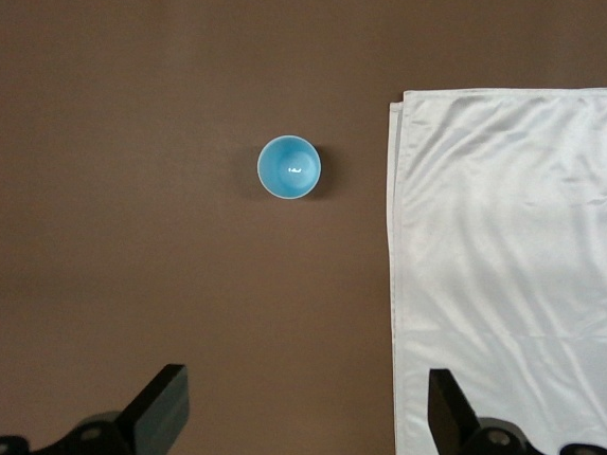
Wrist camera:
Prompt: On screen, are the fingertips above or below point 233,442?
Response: above

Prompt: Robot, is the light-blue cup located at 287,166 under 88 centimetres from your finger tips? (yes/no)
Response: yes

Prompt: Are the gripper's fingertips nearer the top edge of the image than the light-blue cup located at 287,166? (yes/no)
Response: no

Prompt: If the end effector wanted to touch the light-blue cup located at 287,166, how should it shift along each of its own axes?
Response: 5.7 centimetres to the left, 11.7 centimetres up, 42.3 centimetres forward

